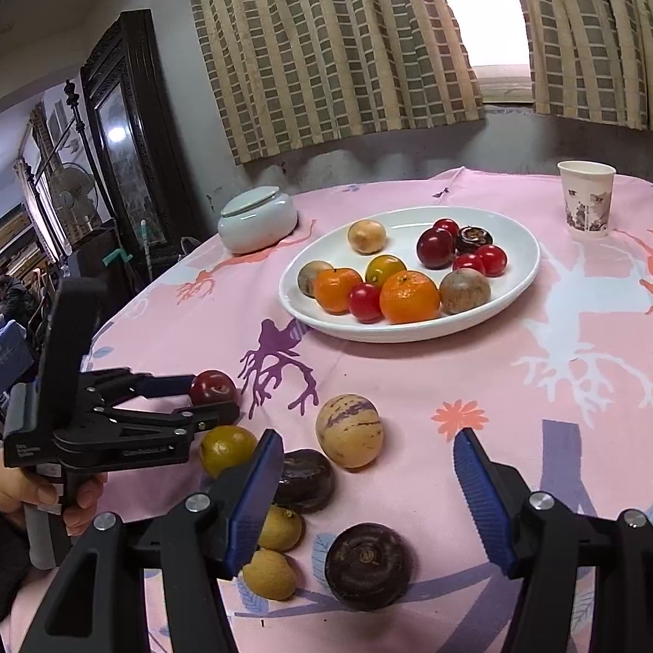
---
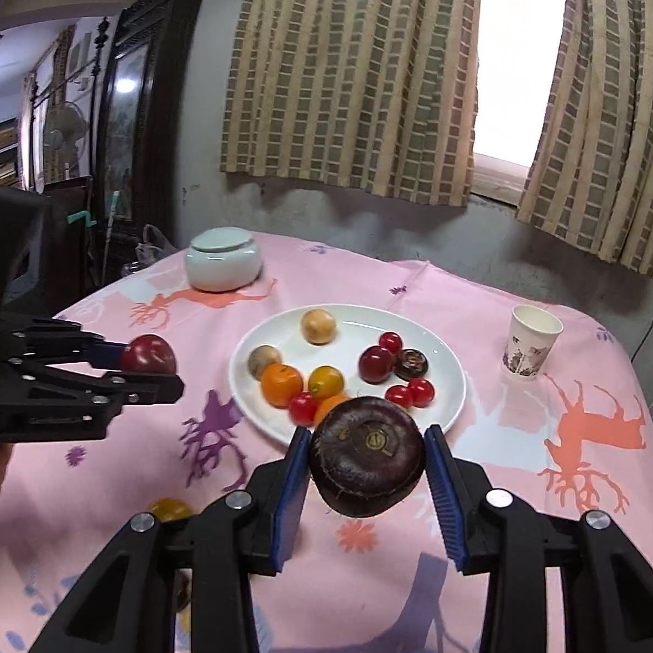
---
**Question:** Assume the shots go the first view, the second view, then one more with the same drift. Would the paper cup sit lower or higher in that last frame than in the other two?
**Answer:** Lower.

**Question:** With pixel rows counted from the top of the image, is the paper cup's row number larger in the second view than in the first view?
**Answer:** Yes.

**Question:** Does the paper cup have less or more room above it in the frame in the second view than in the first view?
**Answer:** More.

